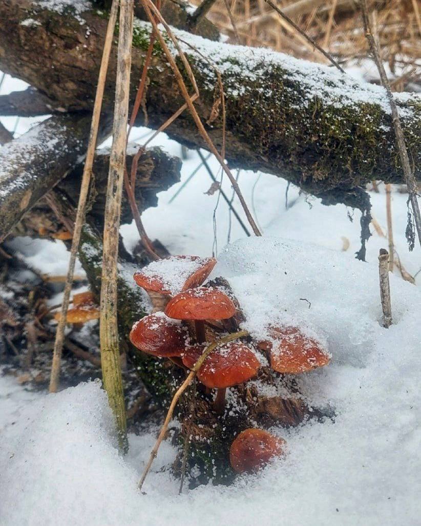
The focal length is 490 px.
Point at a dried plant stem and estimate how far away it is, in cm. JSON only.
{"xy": [182, 390], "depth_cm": 22.7}
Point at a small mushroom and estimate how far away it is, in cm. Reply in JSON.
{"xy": [173, 276], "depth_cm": 27.1}
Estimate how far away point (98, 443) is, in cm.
24.6
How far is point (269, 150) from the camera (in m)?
0.36
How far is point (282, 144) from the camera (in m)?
0.35
